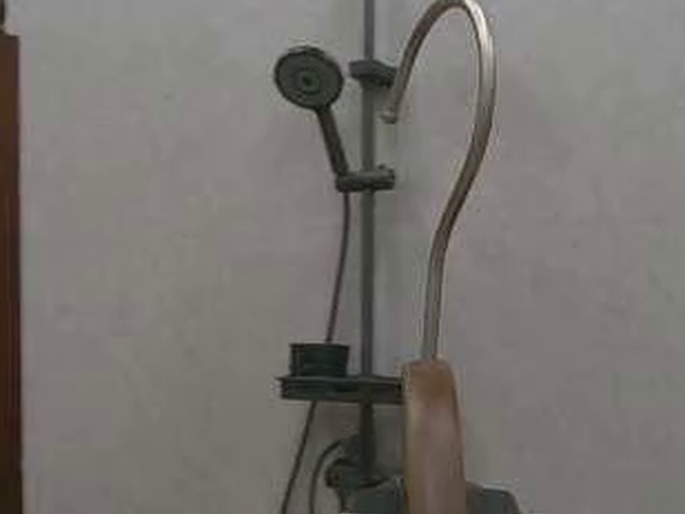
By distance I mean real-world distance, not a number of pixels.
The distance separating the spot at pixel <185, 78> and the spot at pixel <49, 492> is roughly 0.96 m.
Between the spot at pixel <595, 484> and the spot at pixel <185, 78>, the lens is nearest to the spot at pixel <595, 484>.
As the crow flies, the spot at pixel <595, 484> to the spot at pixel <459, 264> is 0.43 m.
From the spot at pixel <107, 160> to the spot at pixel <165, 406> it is 0.55 m.
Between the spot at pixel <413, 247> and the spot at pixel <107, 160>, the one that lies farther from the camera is the spot at pixel <107, 160>.
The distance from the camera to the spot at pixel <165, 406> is 1.81 m.
